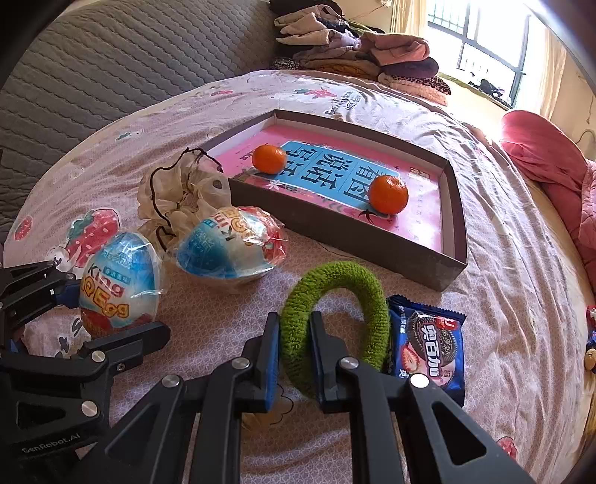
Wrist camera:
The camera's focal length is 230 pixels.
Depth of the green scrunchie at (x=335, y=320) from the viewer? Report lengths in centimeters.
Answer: 14.4
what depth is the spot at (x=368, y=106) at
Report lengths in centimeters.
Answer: 45.8
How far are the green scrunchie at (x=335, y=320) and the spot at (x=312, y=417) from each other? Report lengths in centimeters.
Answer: 6.4
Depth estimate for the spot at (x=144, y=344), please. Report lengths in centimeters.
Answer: 9.5
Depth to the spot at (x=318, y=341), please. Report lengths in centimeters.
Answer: 9.5
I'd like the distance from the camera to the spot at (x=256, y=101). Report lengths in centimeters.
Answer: 43.9
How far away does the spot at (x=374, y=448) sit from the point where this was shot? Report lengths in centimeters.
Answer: 4.1
